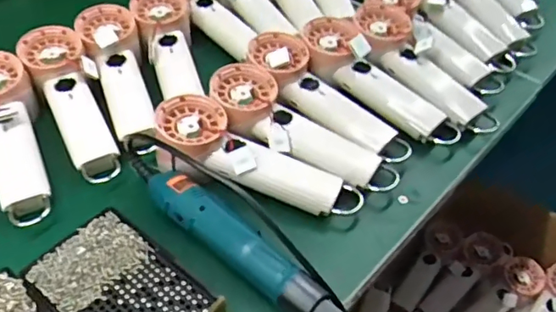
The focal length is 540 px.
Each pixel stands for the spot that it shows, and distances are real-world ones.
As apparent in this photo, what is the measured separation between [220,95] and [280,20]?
17.7 centimetres

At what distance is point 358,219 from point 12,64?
37.4cm

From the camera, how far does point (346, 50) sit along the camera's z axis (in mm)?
567

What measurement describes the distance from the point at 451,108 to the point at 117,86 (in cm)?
34.4

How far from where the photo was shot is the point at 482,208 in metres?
1.050

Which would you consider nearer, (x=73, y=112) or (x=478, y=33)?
(x=73, y=112)

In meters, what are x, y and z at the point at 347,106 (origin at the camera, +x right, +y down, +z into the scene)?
(0.069, -0.049, 0.538)

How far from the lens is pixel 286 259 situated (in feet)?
1.374

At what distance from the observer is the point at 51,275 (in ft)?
1.342

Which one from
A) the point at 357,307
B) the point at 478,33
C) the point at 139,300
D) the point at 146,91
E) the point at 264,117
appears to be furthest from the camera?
the point at 357,307

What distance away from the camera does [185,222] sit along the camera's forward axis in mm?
441

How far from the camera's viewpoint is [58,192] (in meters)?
0.481

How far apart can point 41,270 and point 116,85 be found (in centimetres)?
21.8

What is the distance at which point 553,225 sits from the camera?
0.913 meters

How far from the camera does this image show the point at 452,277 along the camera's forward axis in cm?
89.0

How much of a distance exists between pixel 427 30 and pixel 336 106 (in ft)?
0.497

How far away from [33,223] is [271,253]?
0.209 m

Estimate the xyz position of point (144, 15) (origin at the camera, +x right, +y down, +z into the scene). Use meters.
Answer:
(-0.151, -0.158, 0.610)

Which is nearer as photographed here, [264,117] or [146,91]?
[264,117]

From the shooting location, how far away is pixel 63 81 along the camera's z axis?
546 millimetres

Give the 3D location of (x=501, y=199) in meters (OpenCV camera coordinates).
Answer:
(0.407, 0.080, 0.986)

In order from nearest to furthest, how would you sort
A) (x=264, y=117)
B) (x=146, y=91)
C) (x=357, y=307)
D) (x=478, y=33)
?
1. (x=264, y=117)
2. (x=146, y=91)
3. (x=478, y=33)
4. (x=357, y=307)

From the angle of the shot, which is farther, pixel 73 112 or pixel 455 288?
pixel 455 288
